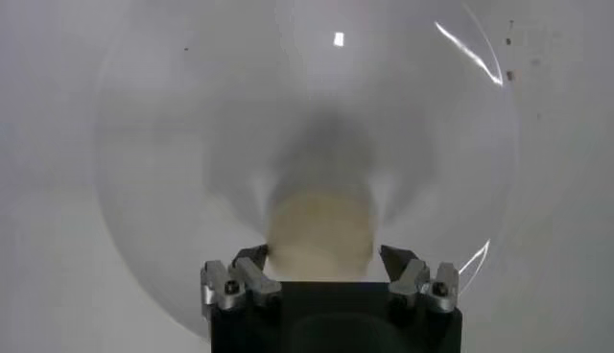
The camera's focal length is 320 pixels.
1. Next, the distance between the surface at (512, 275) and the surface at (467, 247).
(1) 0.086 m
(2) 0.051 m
2
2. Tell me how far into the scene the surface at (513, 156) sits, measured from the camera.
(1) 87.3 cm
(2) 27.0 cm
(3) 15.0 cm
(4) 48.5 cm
2
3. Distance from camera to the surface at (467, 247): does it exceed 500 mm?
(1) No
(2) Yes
1
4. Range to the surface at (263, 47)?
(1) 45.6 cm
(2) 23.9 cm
2
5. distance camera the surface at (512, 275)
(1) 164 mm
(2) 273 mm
2
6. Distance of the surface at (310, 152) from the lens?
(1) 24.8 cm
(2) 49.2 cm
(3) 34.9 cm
1
